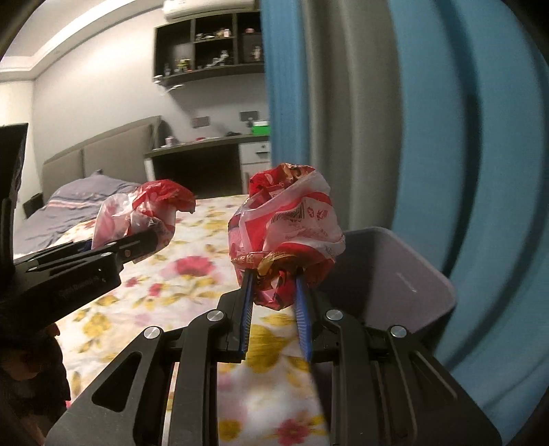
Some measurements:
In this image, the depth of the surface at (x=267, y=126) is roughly 158.2cm.
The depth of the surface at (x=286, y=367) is 18.9cm.
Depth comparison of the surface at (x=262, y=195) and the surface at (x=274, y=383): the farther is the surface at (x=274, y=383).
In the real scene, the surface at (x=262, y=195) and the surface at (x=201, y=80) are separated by 203.4cm, point to point.
